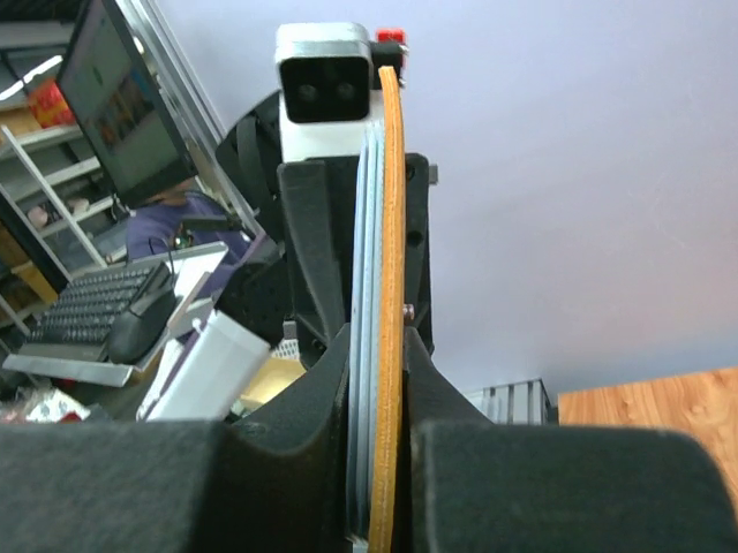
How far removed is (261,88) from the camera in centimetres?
64.4

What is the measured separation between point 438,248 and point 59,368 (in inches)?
19.98

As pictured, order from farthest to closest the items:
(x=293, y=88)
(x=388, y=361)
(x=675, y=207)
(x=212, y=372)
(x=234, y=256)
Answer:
1. (x=234, y=256)
2. (x=675, y=207)
3. (x=212, y=372)
4. (x=293, y=88)
5. (x=388, y=361)

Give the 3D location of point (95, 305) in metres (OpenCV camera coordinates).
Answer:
(-0.366, 0.039, 0.688)

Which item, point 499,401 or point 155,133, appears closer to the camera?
point 155,133

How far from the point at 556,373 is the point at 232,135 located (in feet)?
1.954

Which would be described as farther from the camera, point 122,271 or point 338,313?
point 122,271

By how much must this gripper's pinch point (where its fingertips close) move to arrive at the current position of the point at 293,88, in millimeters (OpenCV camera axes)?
(-39, -105, 80)

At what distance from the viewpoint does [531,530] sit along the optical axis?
29 mm

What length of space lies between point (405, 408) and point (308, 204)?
0.497ft

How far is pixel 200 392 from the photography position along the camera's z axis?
1.335 feet

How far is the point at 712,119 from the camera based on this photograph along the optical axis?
0.515m

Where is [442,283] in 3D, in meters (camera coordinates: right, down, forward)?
(0.106, 0.011, 0.709)

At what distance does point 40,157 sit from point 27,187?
24.4 centimetres

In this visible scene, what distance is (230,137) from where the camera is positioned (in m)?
0.318

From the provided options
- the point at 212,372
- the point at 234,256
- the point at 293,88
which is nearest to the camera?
the point at 293,88

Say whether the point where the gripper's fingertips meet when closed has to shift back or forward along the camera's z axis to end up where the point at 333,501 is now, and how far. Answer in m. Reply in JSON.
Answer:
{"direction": "back", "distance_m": 0.064}

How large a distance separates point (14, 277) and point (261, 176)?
181.36 inches

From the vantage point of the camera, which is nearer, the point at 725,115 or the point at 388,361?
the point at 388,361

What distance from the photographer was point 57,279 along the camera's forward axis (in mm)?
4035

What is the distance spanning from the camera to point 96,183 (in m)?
4.147

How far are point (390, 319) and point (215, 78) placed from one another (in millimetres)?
652

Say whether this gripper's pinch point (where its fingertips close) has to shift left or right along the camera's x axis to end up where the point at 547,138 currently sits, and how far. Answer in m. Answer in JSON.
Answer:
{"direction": "right", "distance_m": 0.208}

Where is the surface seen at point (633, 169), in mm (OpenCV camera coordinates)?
(313, -126, 563)

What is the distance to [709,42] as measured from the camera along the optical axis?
48.5 cm

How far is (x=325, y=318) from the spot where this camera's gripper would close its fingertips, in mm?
66

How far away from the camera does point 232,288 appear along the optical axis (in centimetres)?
35.8
